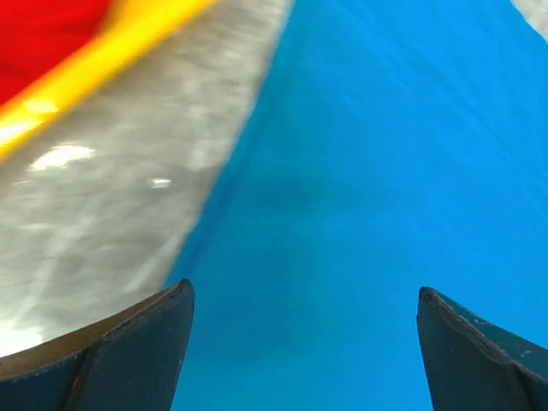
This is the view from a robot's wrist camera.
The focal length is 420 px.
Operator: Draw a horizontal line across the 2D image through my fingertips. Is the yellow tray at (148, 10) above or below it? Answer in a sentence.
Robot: In the 2D image, the yellow tray at (148, 10) is above the fingertips.
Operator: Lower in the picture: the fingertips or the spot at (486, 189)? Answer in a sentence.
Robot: In the picture, the fingertips appear lower than the spot at (486, 189).
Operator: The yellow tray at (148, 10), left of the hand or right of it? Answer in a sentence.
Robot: To bring the tool in line with the yellow tray at (148, 10), nudge it left.
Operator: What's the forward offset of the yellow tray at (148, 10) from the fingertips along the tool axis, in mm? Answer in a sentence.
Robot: In the pointing direction, the distance still to close between the jaws and the yellow tray at (148, 10) is 113 millimetres.
